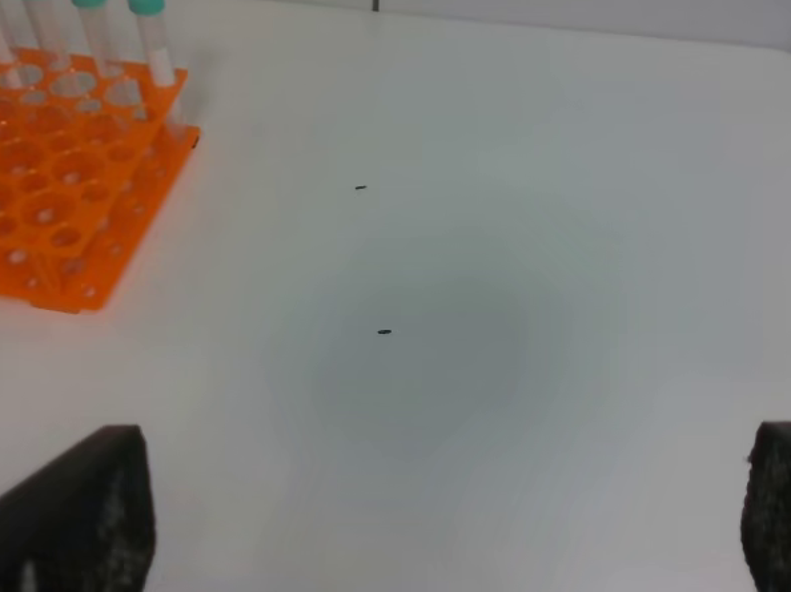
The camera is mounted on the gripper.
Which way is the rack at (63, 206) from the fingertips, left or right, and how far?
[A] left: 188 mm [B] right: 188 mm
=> A
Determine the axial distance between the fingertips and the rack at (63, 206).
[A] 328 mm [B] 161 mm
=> A
